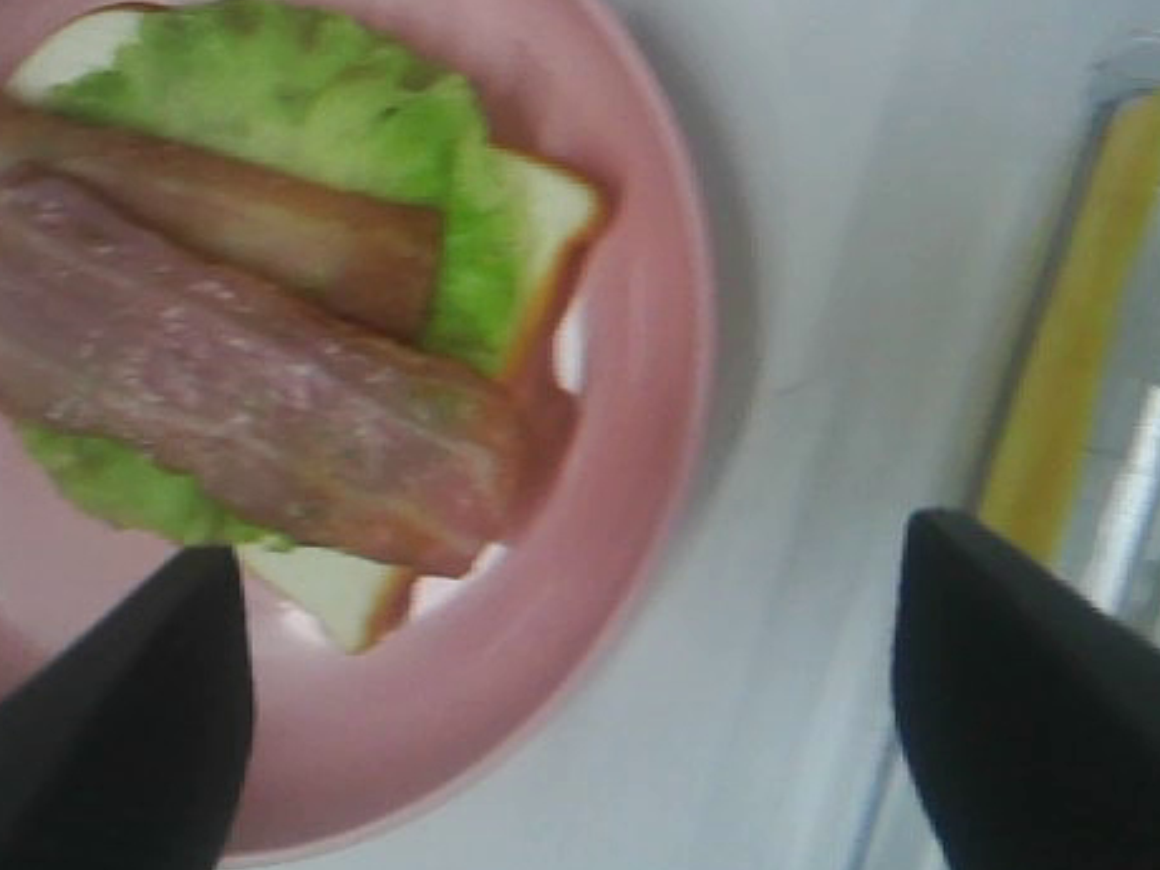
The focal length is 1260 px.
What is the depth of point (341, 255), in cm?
25.6
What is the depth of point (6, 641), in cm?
28.3
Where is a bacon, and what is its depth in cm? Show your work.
Position in the image: (61, 313)
Opposite edges: (175, 468), (256, 278)
Size in pixels = √((256 - 175)² + (468 - 278)²) = 207 px
True size ≈ 4.3 cm
Depth = focal length · true size / size in pixels = 1260 · 4.3 / 207 = 26.2 cm
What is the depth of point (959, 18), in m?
0.276
